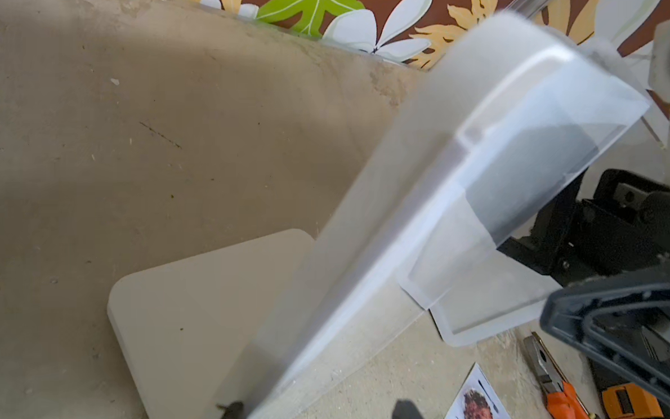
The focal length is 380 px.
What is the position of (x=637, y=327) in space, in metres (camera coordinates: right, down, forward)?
(0.110, 0.040, 0.140)

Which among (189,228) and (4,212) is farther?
(189,228)

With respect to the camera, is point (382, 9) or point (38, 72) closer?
point (38, 72)

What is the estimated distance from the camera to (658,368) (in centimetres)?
13.7

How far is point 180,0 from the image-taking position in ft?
1.165

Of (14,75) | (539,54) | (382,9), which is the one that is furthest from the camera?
(382,9)

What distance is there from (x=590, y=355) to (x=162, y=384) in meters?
0.192

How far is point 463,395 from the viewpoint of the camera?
335mm

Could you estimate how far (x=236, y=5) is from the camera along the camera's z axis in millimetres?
416

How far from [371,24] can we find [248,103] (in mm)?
289

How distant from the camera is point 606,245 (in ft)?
0.689

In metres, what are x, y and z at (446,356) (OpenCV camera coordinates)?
(0.101, 0.125, 0.346)

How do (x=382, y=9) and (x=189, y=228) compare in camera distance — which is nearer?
(x=189, y=228)

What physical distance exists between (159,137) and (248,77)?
121 millimetres

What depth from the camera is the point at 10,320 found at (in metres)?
0.169

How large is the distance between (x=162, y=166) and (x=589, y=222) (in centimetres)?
26.7

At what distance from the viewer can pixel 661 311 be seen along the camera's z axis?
140 millimetres

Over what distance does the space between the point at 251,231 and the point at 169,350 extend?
9.6 cm

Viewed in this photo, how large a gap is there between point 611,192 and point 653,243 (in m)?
0.043

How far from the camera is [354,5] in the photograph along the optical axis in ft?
1.625

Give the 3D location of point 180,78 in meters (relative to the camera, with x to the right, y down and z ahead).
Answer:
(-0.124, -0.098, 0.300)

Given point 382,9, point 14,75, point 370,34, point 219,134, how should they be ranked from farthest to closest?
point 370,34
point 382,9
point 219,134
point 14,75

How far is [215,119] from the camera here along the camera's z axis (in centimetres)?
30.4
